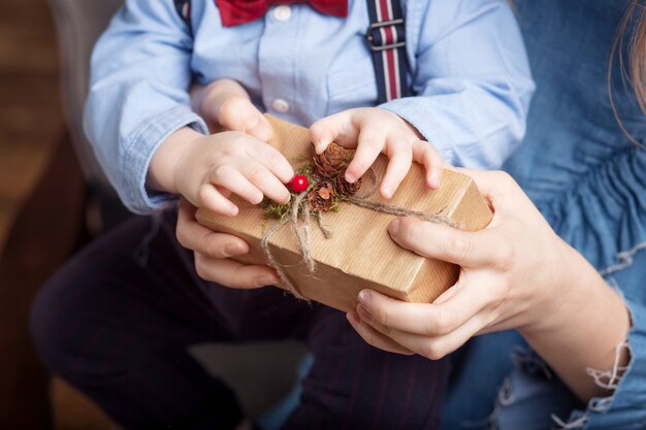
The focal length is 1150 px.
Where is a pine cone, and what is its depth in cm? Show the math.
Position in the image: (331, 161)
Endpoints: (315, 171), (349, 150)
Span in the image = √((349 − 315)² + (171 − 150)²) = 40 px
Physical span ≈ 2.2 cm
Distance = focal length × physical span / span in the image = 1150 × 2.2 / 40 = 63.2 cm
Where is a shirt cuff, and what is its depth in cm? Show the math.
Position in the image: (144, 156)
Endpoints: (129, 208), (176, 106)
Span in the image = √((176 − 129)² + (208 − 106)²) = 112 px
Physical span ≈ 7.0 cm
Distance = focal length × physical span / span in the image = 1150 × 7.0 / 112 = 71.9 cm
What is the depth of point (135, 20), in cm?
80.4
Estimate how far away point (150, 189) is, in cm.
74.0
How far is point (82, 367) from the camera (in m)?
0.872
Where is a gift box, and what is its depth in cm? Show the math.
Position in the image: (353, 233)
Endpoints: (198, 221), (483, 227)
Span in the image = √((483 − 198)² + (227 − 221)²) = 285 px
Physical span ≈ 15.5 cm
Distance = focal length × physical span / span in the image = 1150 × 15.5 / 285 = 62.5 cm
